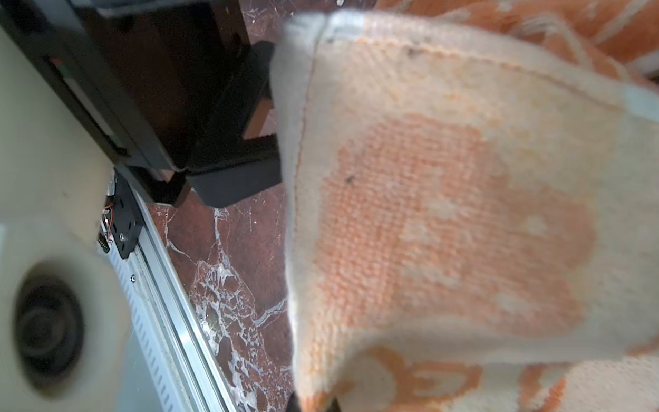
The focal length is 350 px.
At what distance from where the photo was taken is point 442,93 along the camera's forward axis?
0.071 m

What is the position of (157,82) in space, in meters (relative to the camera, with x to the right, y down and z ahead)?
(-0.048, -0.032, 0.096)

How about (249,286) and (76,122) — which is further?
(249,286)

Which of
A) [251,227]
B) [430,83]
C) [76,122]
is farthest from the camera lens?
[251,227]

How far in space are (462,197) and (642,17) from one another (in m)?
0.114

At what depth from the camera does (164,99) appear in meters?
0.099

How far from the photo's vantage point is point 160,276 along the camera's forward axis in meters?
0.391

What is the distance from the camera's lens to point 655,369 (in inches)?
4.94

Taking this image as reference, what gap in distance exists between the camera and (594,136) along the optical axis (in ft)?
0.269

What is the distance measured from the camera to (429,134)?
0.236 feet

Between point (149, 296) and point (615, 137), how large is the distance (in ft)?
1.438

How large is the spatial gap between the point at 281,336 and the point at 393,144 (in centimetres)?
22.5

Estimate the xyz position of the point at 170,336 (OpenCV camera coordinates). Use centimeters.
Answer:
(-17.6, 13.4, 38.2)

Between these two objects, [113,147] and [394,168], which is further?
[113,147]

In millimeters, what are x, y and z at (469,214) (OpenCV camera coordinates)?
(28, 2, 75)

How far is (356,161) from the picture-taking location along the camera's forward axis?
0.072 metres

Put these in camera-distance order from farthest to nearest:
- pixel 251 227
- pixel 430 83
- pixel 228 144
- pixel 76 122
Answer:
pixel 251 227, pixel 228 144, pixel 76 122, pixel 430 83

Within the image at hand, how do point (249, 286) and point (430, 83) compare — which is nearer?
point (430, 83)

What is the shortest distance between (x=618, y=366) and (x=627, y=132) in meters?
0.090

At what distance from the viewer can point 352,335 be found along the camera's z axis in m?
0.073

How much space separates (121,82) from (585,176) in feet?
0.359

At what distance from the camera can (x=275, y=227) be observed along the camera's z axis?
0.874ft

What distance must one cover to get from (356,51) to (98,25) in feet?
0.187
